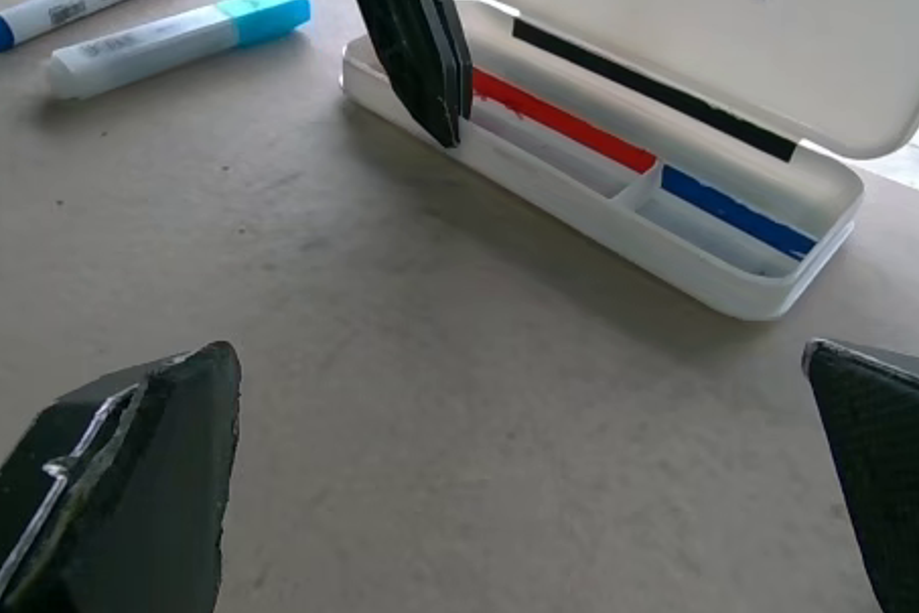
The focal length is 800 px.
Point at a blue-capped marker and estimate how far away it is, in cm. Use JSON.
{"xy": [86, 70], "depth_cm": 29.8}
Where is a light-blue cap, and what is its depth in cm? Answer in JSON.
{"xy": [270, 11], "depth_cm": 34.1}
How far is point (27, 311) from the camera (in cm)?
22.4
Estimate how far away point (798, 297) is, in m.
0.254
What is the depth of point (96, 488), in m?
0.064
